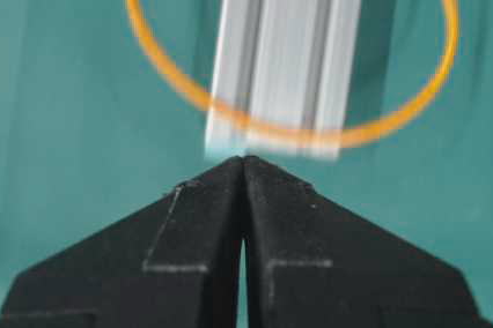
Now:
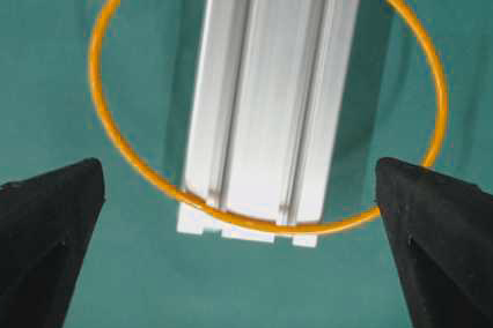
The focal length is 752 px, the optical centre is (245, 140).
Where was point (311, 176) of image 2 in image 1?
[332, 89]
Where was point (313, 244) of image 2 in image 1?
[332, 162]
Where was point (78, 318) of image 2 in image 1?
hidden
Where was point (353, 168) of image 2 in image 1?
[369, 96]
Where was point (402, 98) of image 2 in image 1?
[413, 25]
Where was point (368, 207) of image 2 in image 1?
[383, 136]
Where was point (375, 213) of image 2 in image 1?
[391, 129]
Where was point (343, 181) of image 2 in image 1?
[359, 110]
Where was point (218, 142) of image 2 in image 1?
[244, 54]
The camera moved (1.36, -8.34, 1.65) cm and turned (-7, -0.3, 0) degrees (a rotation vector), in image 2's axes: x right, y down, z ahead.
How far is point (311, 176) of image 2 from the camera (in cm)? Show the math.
In image 1: (332, 89)
Lens distortion: small
With the camera's turn undone = (332, 89) rotated by (7, 0.3, 0) degrees = (337, -5)
Disparity in y = -5 - 176 = -181 px
Pixels from centre = -5 - 140 = -145 px
Depth = (focal length * move down - pixels from centre * move ahead) / disparity = (752 * (-8.34) - (-145) * 1.65) / (-181) = (-6271.68 - (-239.25)) / (-181) = -6032.43 / (-181) = 33.3 cm
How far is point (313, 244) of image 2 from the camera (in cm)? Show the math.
In image 1: (332, 162)
Lens distortion: small
With the camera's turn undone = (332, 162) rotated by (7, 0.3, 0) degrees = (336, 70)
Disparity in y = 70 - 244 = -174 px
Pixels from centre = 70 - 140 = -70 px
Depth = (focal length * move down - pixels from centre * move ahead) / disparity = (752 * (-8.34) - (-70) * 1.65) / (-174) = (-6271.68 - (-115.5)) / (-174) = -6156.18 / (-174) = 35.4 cm
